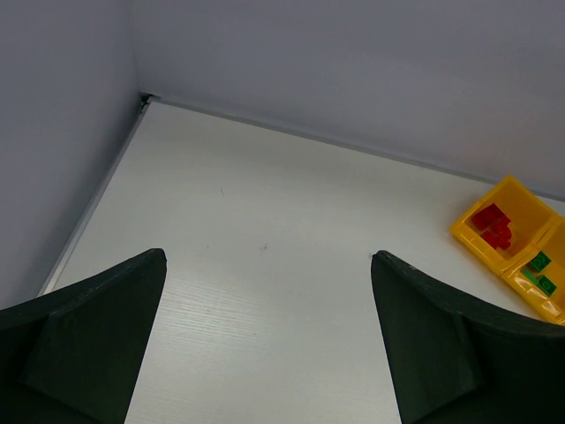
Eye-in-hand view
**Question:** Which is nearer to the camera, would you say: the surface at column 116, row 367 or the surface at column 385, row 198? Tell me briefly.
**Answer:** The surface at column 116, row 367 is closer to the camera.

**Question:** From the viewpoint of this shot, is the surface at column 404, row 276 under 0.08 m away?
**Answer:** No

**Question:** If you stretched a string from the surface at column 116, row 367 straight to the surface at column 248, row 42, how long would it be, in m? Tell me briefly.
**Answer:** About 0.637 m apart.

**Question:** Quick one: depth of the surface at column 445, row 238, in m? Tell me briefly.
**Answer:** 0.668 m or so.

